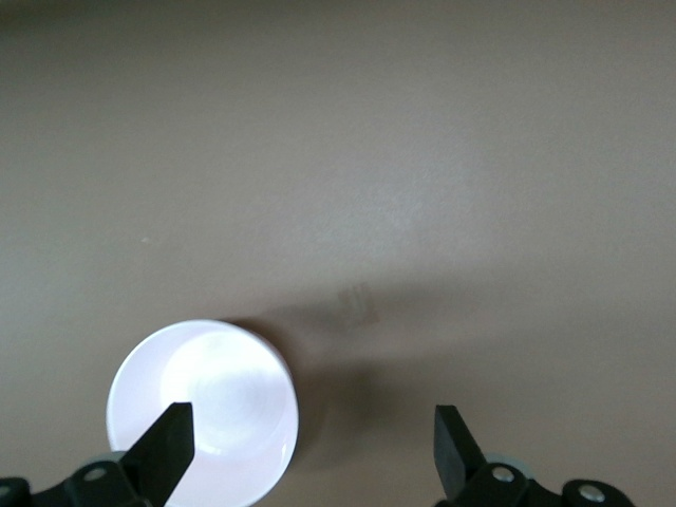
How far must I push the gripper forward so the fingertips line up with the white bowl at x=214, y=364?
Roughly 12.3 cm.
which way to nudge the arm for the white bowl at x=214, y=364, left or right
Left.
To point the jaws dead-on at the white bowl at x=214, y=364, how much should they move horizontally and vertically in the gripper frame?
Left: 7.9 cm; down: 2.4 cm.
